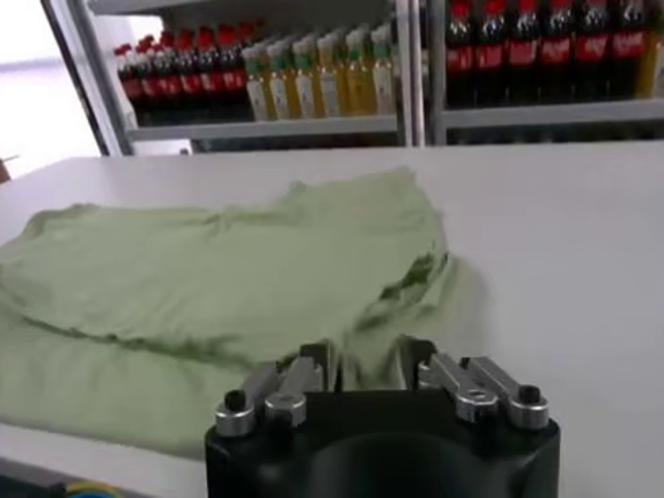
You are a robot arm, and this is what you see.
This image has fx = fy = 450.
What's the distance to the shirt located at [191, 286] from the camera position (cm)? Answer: About 44.4 centimetres from the camera.
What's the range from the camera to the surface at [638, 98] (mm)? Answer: About 966 millimetres from the camera.
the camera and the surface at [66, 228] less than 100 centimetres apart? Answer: Yes
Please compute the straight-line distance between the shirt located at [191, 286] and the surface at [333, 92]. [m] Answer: Looks like 0.871 metres.
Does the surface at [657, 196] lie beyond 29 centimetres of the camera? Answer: Yes
